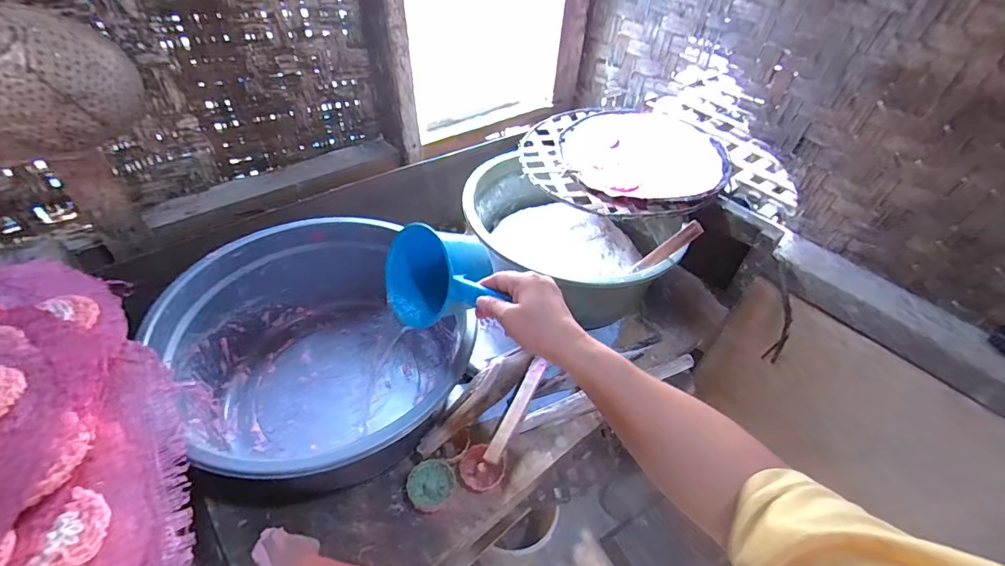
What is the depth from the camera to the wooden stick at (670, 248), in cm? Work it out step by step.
Edge pixels: (633, 272), (700, 223)
Real size across the view ≈ 13.8 cm
Size in the image = √((700 − 633)² + (272 − 223)²) = 83 px
Focal length ≈ 450 px
Distance from the camera = focal length × real size ÷ size in the image = 450 × 13.8 ÷ 83 = 74.8 cm
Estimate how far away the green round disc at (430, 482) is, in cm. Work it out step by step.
Edge pixels: (429, 459), (429, 513)
Real size across the view ≈ 7.3 cm
Size in the image = 513 − 459 = 54 px
Distance from the camera = focal length × real size ÷ size in the image = 450 × 7.3 ÷ 54 = 60.8 cm
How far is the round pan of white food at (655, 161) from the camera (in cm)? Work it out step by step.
Edge pixels: (560, 149), (730, 166)
Real size across the view ≈ 36.7 cm
Size in the image = √((730 − 560)² + (166 − 149)²) = 171 px
Distance from the camera = focal length × real size ÷ size in the image = 450 × 36.7 ÷ 171 = 96.6 cm
